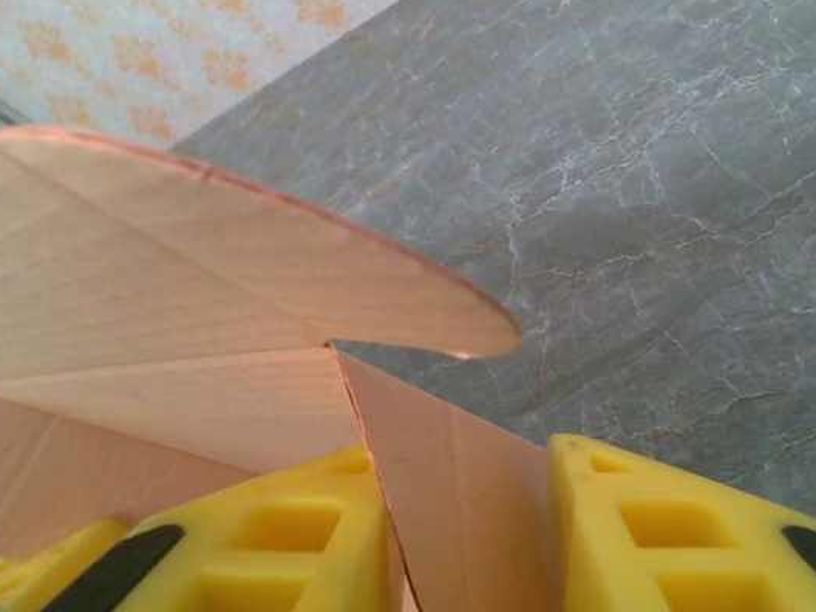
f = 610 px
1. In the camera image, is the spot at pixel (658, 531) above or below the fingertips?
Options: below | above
below
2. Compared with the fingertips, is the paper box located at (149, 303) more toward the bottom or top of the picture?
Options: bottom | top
top
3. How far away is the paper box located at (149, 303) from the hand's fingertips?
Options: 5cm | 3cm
5cm
